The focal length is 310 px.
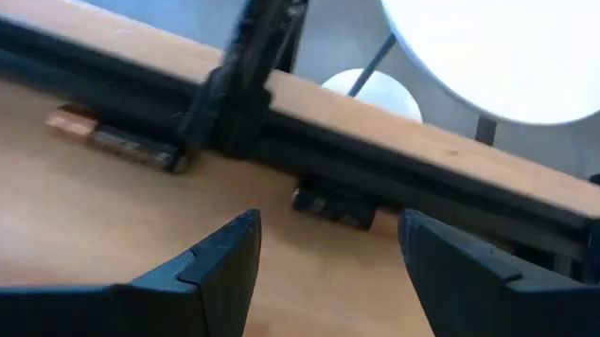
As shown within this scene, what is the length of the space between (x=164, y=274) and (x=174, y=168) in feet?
0.214

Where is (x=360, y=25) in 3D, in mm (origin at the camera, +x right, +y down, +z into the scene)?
(207, -493, 1049)

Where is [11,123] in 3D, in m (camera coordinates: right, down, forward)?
(-0.113, -0.018, 0.121)

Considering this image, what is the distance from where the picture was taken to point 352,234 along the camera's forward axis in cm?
12.9

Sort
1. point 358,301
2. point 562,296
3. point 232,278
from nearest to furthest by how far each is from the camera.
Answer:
1. point 562,296
2. point 232,278
3. point 358,301

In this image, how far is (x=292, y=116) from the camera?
113 mm

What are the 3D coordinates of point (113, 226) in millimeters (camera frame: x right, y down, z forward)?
(-72, 23, 119)

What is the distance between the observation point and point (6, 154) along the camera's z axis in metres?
0.119

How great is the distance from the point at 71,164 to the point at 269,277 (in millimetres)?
90

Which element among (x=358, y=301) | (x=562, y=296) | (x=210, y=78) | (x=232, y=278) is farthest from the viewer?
(x=358, y=301)

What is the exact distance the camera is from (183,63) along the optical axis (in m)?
0.118

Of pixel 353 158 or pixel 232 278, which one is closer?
pixel 232 278

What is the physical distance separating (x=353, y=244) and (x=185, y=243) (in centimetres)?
6.8

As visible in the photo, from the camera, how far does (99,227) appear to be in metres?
0.119

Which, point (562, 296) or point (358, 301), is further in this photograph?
point (358, 301)

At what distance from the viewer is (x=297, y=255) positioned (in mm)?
126

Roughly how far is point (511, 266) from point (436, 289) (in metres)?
0.022

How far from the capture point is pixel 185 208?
0.124 meters

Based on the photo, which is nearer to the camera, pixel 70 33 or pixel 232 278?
pixel 232 278

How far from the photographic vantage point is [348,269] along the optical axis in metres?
0.127

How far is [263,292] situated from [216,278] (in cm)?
6.3

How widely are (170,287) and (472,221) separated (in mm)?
111

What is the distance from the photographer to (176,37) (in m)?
0.127
